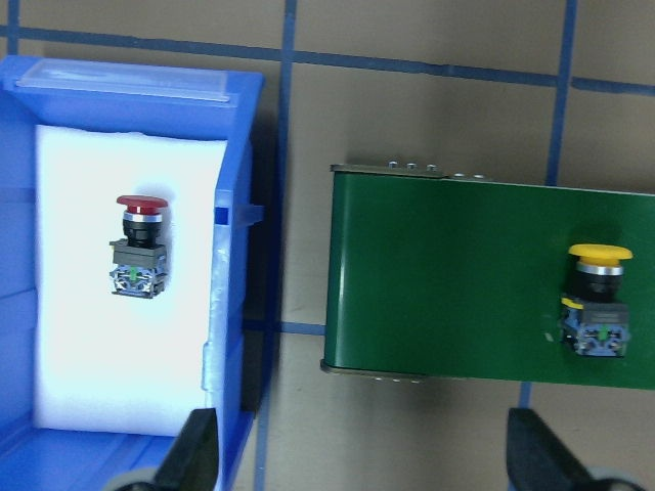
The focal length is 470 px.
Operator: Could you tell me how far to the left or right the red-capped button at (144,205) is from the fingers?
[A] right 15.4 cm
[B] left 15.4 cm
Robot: B
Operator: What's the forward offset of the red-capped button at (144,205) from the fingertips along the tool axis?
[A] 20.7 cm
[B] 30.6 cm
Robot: A
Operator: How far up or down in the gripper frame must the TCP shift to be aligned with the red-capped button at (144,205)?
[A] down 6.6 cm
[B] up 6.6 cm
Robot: B
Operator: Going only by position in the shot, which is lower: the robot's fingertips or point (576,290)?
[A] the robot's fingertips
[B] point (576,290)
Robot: A
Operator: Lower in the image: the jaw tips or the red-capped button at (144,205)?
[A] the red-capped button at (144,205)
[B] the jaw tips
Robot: B
